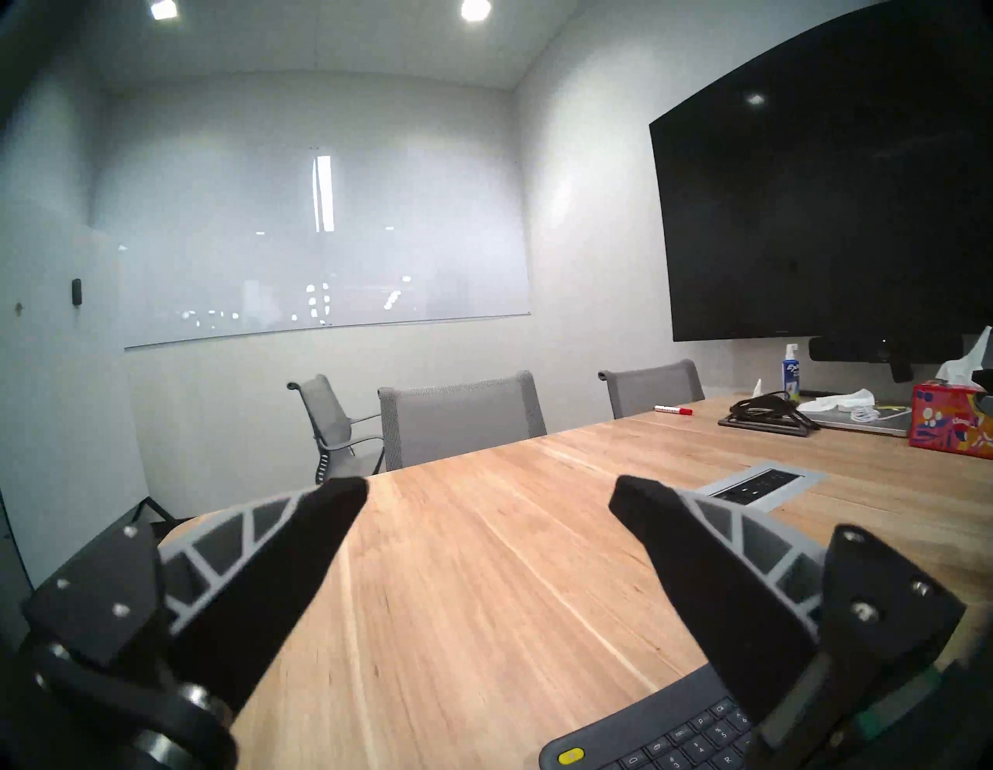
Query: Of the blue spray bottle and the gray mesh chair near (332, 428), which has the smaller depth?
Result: The blue spray bottle.
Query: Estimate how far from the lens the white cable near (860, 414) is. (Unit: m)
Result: 0.752 m.
